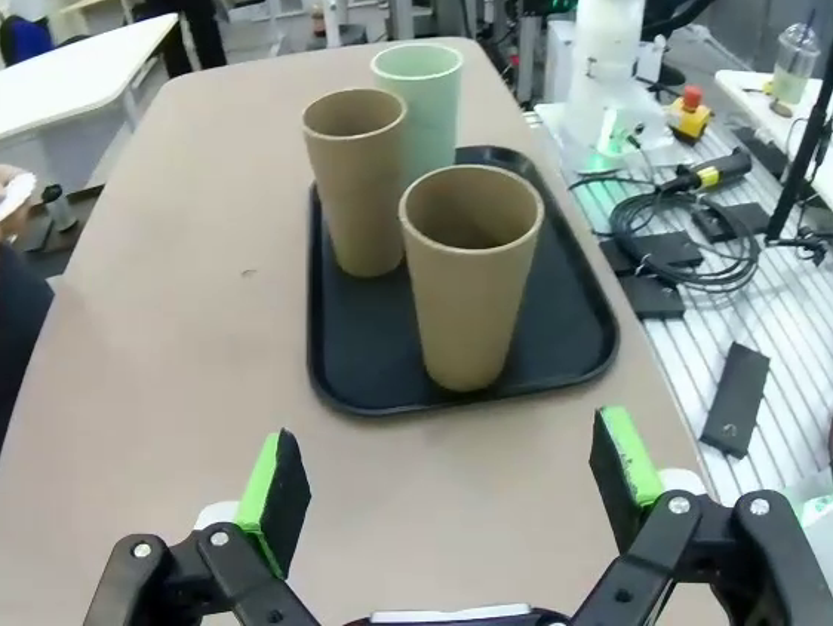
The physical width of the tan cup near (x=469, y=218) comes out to 0.075 metres.
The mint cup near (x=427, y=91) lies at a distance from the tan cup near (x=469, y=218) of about 0.155 metres.
